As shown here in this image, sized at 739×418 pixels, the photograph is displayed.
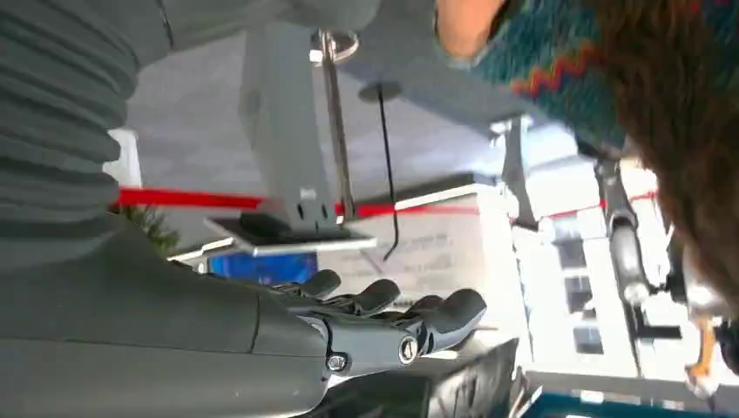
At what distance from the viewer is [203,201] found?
1.144 meters

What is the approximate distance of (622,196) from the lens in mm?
1497

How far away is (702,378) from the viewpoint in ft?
4.188

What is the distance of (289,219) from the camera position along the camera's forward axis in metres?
1.151
